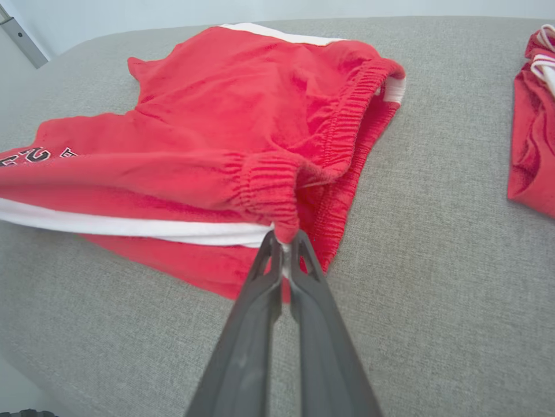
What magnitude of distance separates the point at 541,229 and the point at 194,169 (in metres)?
0.171

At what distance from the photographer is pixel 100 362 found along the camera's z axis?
17.8cm

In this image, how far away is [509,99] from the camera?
0.184 meters

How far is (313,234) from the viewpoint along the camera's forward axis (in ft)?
0.515

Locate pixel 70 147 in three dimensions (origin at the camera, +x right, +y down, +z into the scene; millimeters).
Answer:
(-171, -51, 240)

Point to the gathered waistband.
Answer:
(272, 185)

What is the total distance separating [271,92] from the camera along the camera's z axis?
20.5cm

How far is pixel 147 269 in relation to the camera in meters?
0.187

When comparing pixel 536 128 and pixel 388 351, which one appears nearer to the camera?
pixel 388 351

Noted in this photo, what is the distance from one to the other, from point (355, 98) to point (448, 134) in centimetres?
7.0

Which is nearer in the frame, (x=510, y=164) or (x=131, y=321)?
(x=510, y=164)

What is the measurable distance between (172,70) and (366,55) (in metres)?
0.197

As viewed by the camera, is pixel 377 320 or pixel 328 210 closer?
pixel 377 320

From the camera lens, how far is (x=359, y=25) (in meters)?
0.310

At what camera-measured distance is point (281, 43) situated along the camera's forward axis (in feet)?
0.866

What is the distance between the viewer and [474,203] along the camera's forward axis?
0.489ft

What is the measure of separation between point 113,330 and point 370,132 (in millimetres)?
206

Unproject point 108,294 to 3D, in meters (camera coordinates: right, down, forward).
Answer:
(-0.110, 0.056, 0.189)
